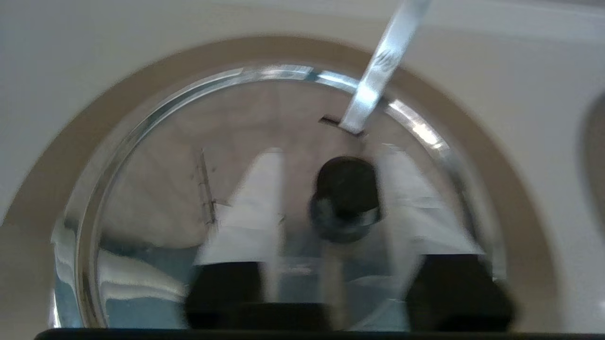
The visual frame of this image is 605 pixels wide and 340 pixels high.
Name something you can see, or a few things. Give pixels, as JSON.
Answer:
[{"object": "lid", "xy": [156, 189]}, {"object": "knob", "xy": [347, 189]}]

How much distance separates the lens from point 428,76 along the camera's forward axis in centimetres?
25.2

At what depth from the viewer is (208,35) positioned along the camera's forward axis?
0.818 ft

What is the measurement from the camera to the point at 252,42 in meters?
0.25
